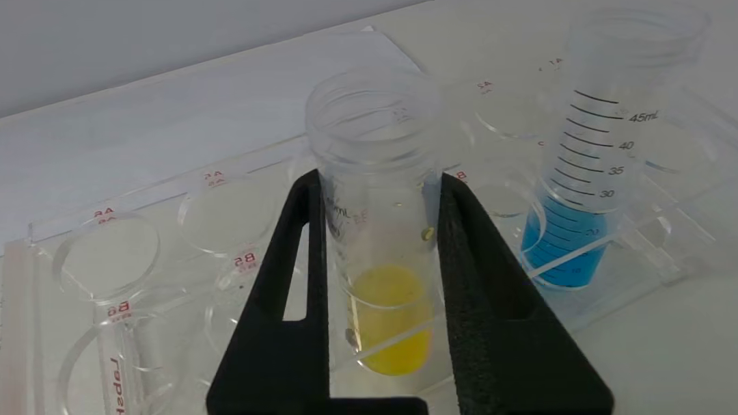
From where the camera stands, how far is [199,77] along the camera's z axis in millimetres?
287

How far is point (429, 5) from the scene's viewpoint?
342 millimetres

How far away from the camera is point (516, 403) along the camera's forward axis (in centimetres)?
6.5

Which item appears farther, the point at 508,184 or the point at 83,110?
the point at 83,110

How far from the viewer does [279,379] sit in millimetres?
69

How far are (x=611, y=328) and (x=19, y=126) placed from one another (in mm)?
341

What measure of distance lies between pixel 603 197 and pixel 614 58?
47 mm

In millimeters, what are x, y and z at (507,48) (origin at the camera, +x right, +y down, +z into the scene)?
(96, -111, 311)

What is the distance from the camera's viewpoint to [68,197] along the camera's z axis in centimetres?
22.7

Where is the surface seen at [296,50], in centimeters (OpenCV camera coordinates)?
(-5.1, -11.1, 30.5)

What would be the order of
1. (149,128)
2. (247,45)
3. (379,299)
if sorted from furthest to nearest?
(247,45)
(149,128)
(379,299)

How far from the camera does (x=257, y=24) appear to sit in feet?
0.982

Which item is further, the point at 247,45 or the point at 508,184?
the point at 247,45

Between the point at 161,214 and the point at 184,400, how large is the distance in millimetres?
97

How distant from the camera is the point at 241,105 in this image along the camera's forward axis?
27.1cm

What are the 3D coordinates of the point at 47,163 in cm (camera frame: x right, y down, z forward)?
(-18.5, -2.6, 24.0)

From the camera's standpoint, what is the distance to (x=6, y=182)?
231mm

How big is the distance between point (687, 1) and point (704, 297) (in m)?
0.266

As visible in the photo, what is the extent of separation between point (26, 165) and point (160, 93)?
0.088 meters

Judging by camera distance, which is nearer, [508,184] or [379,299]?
[379,299]

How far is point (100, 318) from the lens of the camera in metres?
0.189

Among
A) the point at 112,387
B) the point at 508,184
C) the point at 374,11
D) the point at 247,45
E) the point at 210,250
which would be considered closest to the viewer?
the point at 112,387

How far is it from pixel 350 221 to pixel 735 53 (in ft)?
1.114
